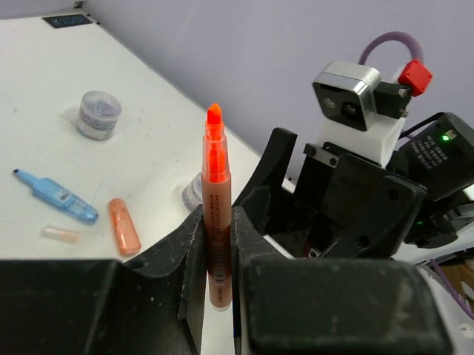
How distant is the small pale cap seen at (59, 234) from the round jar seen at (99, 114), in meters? Around 0.186 m.
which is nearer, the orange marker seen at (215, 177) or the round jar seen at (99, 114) The orange marker.
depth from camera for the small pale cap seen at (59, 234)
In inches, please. Around 14.0 in.
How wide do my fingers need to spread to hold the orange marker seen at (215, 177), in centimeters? Around 1.1 cm.
